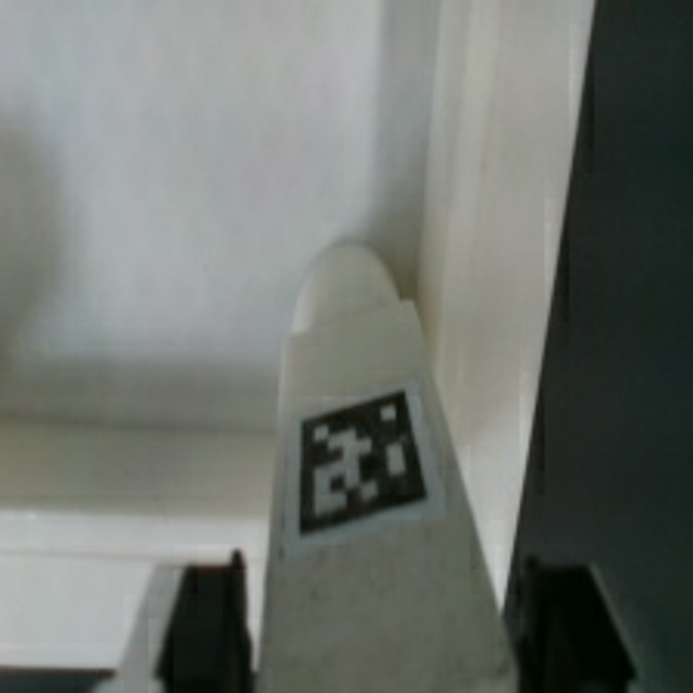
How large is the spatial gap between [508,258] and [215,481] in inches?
3.26

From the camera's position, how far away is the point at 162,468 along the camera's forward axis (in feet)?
0.440

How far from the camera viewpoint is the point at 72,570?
12.5 cm

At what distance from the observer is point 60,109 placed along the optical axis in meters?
0.124

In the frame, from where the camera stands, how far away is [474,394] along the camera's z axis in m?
0.122

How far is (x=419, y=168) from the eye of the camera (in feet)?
0.443

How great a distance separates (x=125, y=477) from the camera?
0.131 m

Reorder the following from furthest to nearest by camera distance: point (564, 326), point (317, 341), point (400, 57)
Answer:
point (564, 326) > point (400, 57) > point (317, 341)

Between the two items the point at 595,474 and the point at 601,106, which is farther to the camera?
the point at 595,474

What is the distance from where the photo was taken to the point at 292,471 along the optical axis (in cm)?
8.4

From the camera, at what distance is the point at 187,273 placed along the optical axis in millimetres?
136

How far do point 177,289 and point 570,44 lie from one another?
10.4 centimetres

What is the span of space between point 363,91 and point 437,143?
0.071 ft

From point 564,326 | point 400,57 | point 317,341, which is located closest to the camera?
point 317,341

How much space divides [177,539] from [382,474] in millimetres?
69

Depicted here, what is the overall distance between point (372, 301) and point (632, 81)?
0.084 meters

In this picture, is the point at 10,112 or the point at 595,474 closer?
the point at 10,112

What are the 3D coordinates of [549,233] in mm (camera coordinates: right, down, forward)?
(46, -14, 114)

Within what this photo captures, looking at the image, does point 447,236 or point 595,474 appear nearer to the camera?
point 447,236

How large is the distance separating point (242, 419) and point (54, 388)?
0.173ft

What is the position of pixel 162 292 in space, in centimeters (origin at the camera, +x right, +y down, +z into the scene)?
(-5.3, -0.8, 13.6)

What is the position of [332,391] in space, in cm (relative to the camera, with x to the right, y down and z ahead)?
(-0.4, 0.6, 9.6)

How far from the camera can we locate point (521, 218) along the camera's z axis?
0.370 ft
